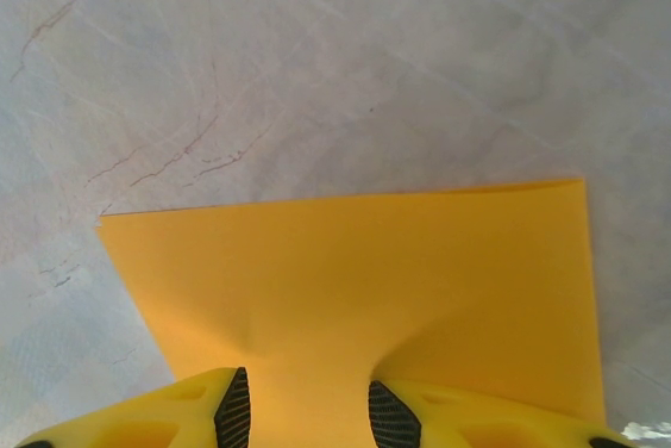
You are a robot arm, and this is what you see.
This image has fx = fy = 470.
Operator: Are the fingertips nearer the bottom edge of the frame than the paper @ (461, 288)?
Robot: yes
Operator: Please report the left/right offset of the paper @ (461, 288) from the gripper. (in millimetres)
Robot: right by 21 mm
